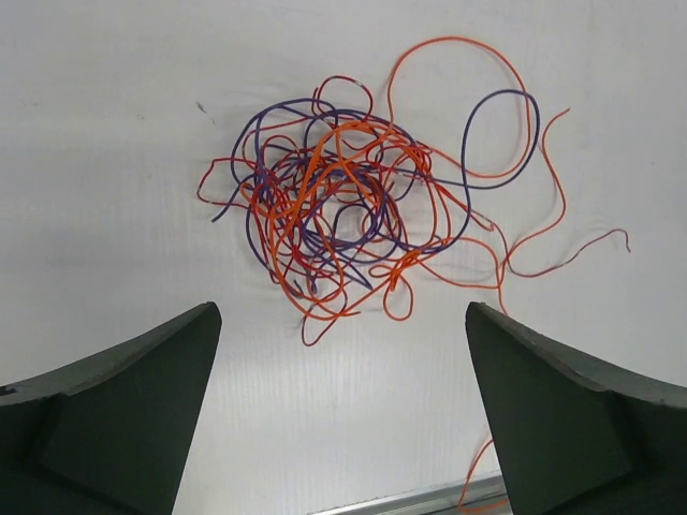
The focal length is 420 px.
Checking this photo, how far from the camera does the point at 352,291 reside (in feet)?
0.937

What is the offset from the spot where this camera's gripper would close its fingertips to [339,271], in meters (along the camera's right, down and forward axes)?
(0.007, -0.015, 0.122)

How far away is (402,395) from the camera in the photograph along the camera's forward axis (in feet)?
1.006

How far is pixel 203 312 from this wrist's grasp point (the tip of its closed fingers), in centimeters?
4.2

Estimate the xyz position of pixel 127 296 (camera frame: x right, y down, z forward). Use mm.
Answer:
(-119, 16, 244)

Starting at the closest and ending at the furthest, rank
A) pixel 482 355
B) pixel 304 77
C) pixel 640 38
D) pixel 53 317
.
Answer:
pixel 482 355 → pixel 53 317 → pixel 304 77 → pixel 640 38

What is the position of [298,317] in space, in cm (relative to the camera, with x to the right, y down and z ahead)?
(-2.2, 3.2, 27.7)

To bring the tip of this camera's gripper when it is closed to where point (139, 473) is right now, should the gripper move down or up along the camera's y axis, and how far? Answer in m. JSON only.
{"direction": "down", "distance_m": 0.029}

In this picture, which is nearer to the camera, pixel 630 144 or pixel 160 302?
pixel 160 302

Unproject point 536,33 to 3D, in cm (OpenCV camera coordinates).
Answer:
(15.6, -17.8, 30.5)

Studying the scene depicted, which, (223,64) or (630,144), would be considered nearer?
(223,64)

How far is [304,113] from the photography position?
0.861ft

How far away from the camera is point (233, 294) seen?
0.262 meters

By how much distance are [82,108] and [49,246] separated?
78mm

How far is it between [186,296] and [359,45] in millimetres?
195

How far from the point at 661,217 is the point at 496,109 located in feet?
0.672

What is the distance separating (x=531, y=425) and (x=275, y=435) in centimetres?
21.8

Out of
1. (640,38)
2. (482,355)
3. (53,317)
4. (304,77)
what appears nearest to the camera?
(482,355)

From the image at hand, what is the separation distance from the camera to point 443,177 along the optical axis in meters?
0.297

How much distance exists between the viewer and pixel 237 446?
10.83 inches

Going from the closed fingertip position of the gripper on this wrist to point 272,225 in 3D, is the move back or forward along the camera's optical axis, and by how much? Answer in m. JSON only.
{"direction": "forward", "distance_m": 0.099}

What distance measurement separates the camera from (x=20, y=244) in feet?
0.741

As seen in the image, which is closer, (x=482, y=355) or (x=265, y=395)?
(x=482, y=355)

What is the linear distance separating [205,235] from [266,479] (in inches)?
6.68

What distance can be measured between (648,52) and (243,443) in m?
0.447

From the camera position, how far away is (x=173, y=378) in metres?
0.111

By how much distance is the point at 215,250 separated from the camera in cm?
25.6
